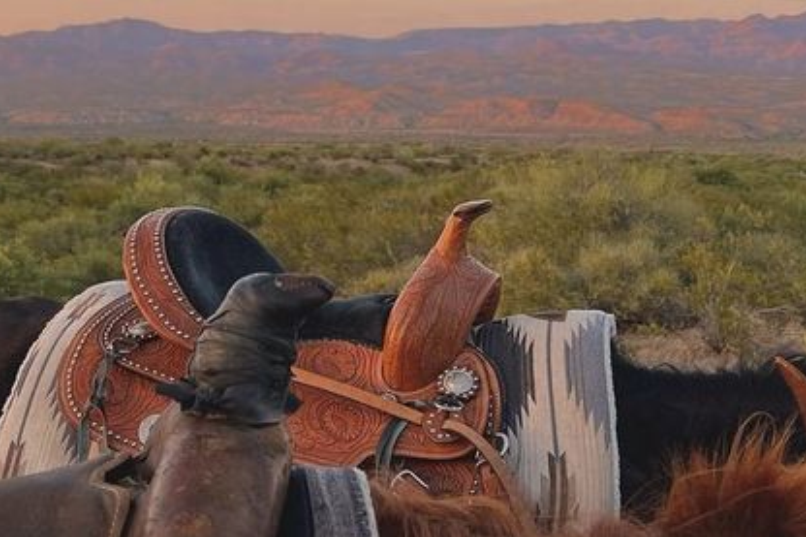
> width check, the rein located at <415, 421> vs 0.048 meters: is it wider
No
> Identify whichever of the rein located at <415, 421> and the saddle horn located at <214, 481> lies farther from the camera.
The rein
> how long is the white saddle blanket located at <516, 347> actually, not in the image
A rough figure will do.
~0.8 meters
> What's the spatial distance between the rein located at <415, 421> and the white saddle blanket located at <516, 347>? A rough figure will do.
~0.2 meters
